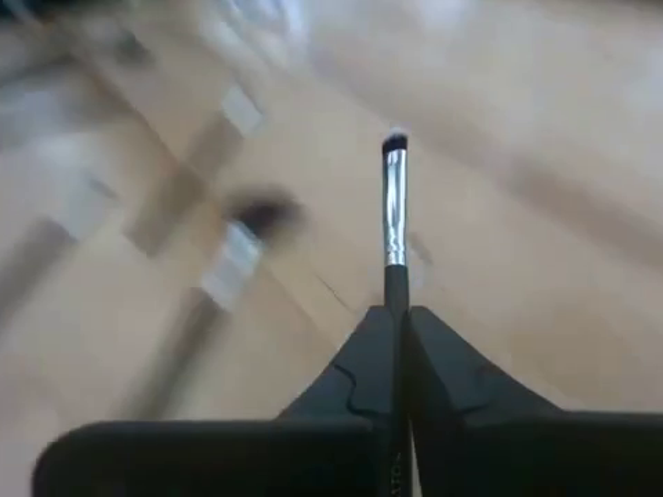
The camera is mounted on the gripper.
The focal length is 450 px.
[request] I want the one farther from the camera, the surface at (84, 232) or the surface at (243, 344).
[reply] The surface at (84, 232)
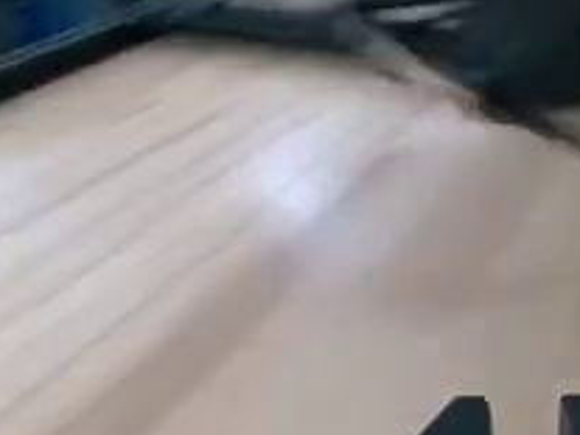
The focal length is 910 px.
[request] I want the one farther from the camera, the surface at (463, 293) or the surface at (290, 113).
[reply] The surface at (290, 113)
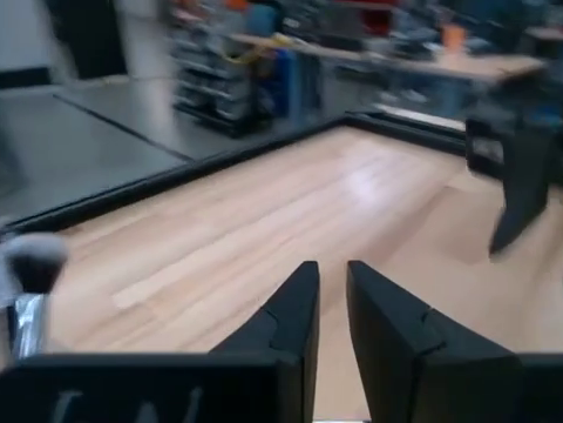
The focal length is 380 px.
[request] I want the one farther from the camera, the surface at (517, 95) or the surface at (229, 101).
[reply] The surface at (229, 101)
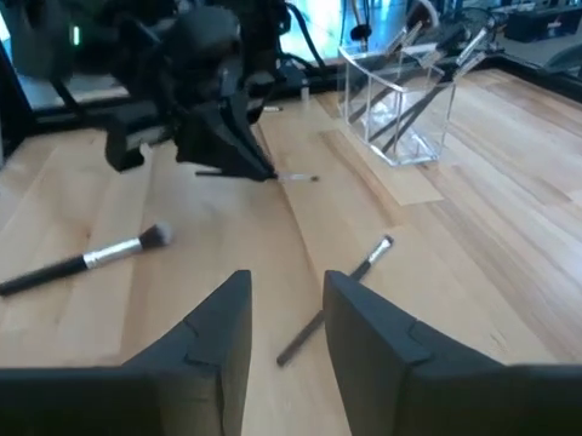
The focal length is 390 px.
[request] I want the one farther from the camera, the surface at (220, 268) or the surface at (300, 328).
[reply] The surface at (220, 268)
